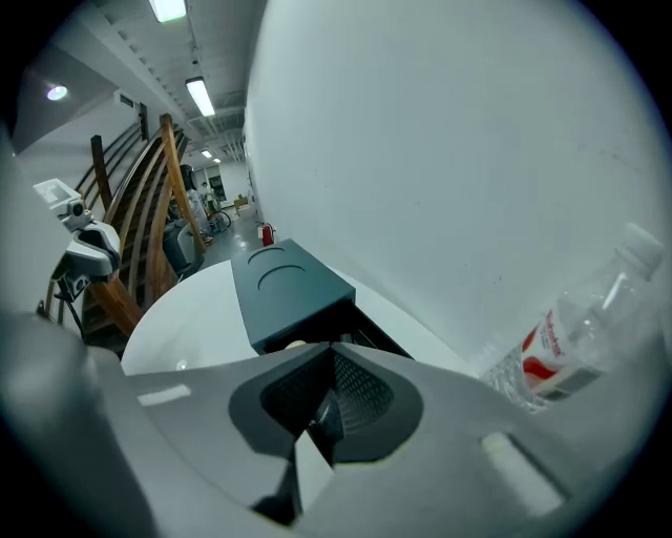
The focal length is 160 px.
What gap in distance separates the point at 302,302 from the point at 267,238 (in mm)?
1891

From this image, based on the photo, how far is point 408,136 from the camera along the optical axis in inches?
5.63

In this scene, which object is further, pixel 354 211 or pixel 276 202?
pixel 276 202

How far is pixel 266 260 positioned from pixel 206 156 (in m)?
5.14

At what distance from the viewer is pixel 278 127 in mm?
541

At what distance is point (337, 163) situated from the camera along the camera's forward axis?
11.45 inches

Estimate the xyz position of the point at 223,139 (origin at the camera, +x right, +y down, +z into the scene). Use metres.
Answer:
(-2.599, -3.031, 2.685)

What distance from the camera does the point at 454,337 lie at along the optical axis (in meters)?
0.18

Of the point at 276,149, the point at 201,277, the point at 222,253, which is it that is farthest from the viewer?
the point at 222,253

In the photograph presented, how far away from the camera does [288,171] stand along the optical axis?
608mm

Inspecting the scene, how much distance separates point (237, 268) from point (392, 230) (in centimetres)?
29.5

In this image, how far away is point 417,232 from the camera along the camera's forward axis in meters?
0.19

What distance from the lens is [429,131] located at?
0.12 metres

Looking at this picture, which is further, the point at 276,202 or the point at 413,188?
the point at 276,202

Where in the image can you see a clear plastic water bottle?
(572, 337)

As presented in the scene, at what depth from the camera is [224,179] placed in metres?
3.54

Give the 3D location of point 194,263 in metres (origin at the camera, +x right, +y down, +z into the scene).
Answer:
(-2.023, -0.054, 1.891)

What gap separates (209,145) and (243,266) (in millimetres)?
4844
